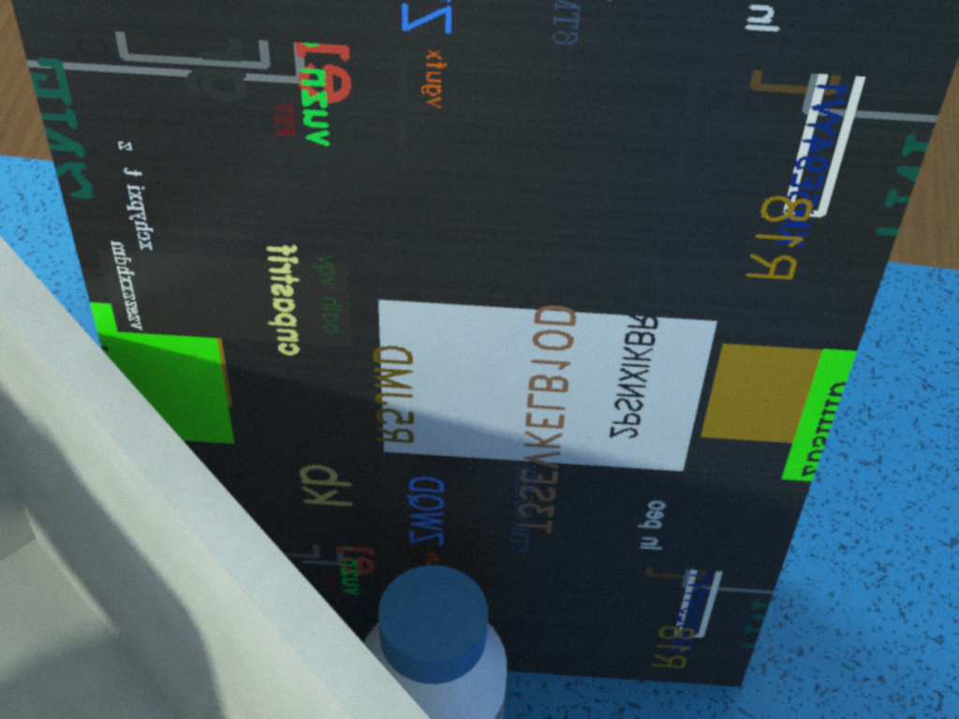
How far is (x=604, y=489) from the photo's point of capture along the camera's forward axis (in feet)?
1.423

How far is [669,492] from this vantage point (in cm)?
43.3

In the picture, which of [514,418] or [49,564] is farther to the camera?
[49,564]

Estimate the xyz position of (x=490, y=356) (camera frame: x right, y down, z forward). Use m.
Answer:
(0.003, -0.001, 0.390)

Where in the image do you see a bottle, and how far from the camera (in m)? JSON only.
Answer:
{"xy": [441, 644], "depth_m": 0.416}

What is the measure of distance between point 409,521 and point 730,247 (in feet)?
0.477

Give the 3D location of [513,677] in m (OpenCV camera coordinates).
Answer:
(0.012, 0.107, 0.521)

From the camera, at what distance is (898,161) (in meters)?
0.331

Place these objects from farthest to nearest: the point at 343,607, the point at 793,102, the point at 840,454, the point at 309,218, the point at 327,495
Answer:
the point at 840,454 > the point at 343,607 > the point at 327,495 > the point at 309,218 > the point at 793,102

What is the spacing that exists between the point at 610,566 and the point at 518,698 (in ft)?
0.251

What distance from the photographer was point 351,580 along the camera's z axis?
18.95 inches

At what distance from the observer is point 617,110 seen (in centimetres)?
32.4

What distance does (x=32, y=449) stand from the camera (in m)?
0.463

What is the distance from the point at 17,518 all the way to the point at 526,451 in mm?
207

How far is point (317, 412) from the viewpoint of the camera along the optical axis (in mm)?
414

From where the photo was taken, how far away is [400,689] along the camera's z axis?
13.05 inches

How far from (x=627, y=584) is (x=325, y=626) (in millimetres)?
155

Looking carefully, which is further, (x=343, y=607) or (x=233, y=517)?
(x=343, y=607)
